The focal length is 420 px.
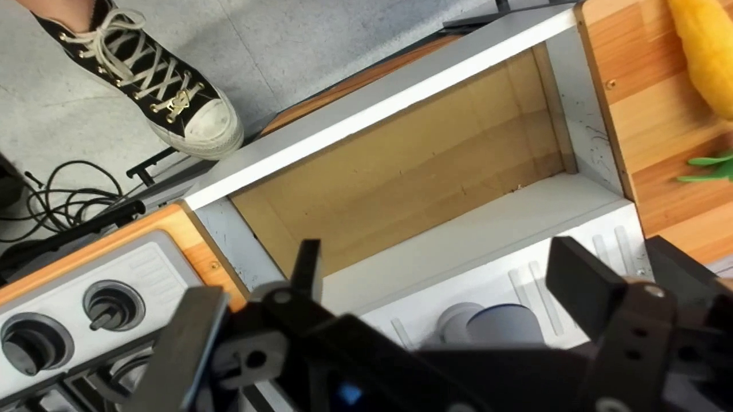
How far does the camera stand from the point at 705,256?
1.173ft

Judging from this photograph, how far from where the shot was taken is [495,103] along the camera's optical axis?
40.2cm

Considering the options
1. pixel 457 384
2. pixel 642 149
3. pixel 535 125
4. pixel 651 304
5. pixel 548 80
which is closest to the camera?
pixel 457 384

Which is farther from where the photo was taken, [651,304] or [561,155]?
[561,155]

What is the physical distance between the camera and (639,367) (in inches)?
3.17

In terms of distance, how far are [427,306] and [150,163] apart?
58.6cm

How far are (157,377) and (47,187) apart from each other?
3.517 feet

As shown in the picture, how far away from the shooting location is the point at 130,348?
0.36 meters

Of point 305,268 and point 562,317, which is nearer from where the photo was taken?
point 305,268

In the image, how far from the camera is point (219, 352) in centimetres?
9.8

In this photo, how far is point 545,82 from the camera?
379 millimetres

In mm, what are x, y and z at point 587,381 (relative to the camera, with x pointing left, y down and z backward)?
(-39, 31, -75)

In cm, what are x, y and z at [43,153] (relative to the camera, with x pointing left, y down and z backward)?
(69.0, -11.3, -90.0)

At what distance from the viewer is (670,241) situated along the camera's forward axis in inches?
13.84

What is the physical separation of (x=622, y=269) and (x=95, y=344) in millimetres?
460

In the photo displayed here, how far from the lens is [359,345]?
0.09 metres

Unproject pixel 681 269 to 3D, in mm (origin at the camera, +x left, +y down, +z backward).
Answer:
(-234, 48, -313)

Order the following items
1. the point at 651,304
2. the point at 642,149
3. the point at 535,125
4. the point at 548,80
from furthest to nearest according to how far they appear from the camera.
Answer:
the point at 535,125, the point at 548,80, the point at 642,149, the point at 651,304

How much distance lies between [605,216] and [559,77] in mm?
124

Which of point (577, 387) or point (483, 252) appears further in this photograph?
point (483, 252)

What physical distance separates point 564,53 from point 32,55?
0.97 meters

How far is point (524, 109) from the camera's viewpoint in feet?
1.32

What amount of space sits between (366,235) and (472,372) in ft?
1.22
